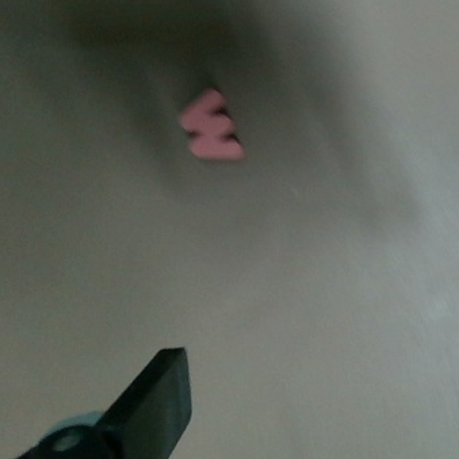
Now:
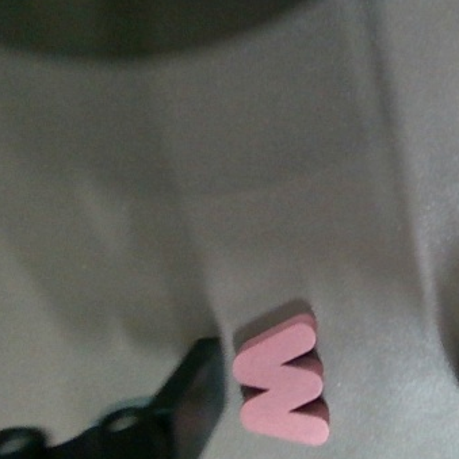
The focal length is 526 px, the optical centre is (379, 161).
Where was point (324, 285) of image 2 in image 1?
[222, 73]
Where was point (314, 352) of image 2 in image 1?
[226, 112]
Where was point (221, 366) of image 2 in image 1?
[176, 130]
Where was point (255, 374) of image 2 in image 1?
[194, 124]
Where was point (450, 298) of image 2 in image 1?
[293, 65]
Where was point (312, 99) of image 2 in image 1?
out of view
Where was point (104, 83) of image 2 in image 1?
out of view
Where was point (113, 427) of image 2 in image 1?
on the gripper
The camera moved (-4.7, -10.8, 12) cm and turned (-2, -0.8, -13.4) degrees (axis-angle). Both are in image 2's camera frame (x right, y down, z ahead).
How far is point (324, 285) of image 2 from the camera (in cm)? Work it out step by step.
Match in image 1: (222, 73)
Lens distortion: small
With the camera's turn undone = (222, 73) rotated by (2, 0.8, 13.4) degrees = (256, 21)
Disparity in y = 21 − 285 = -264 px
Pixels from centre = 21 − 161 = -140 px
Depth = (focal length × move down − pixels from centre × move ahead) / disparity = (526 × (-10.8) − (-140) × 12) / (-264) = (-5680.8 − (-1680)) / (-264) = -4000.8 / (-264) = 15.2 cm
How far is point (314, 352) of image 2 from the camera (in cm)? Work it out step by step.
Match in image 1: (226, 112)
Lens distortion: small
With the camera's turn undone = (226, 112) rotated by (2, 0.8, 13.4) degrees = (251, 60)
Disparity in y = 60 − 352 = -292 px
Pixels from centre = 60 − 161 = -101 px
Depth = (focal length × move down − pixels from centre × move ahead) / disparity = (526 × (-10.8) − (-101) × 12) / (-292) = (-5680.8 − (-1212)) / (-292) = -4468.8 / (-292) = 15.3 cm
